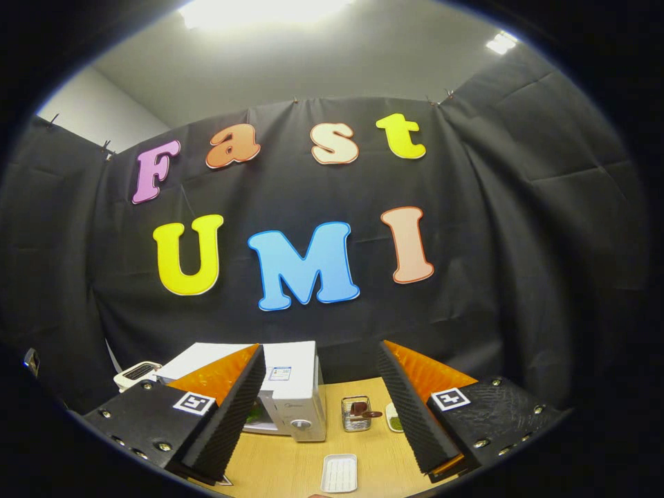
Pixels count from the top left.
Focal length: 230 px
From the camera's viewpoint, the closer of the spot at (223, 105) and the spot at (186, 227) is the spot at (186, 227).
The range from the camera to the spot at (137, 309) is 587 mm.
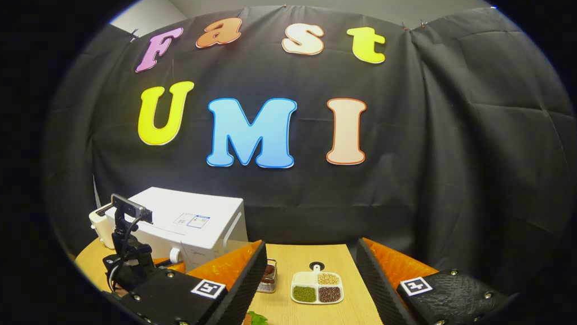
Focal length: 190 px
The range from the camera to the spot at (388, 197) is 685 mm.
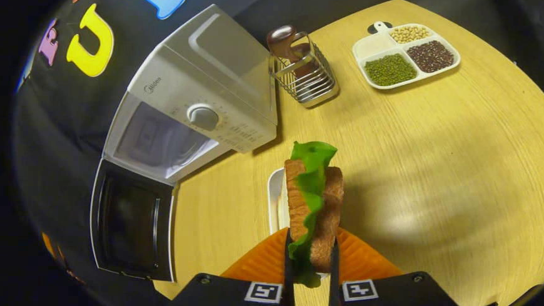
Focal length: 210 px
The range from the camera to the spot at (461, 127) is 143 mm.
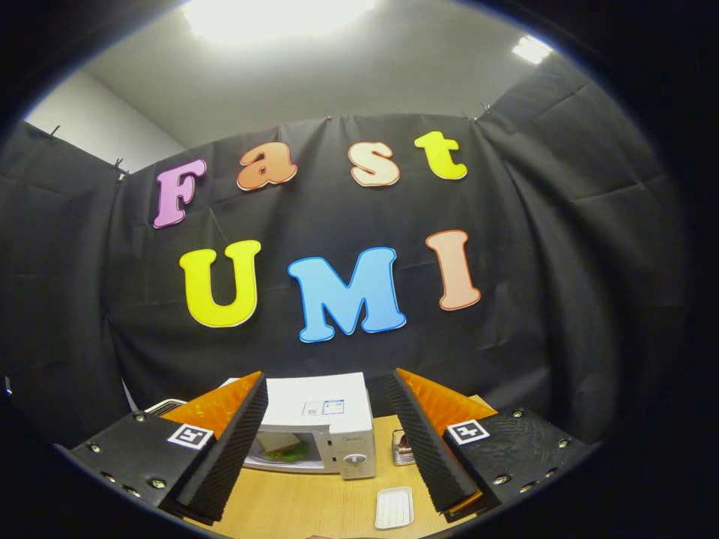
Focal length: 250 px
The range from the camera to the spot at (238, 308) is 693 mm.
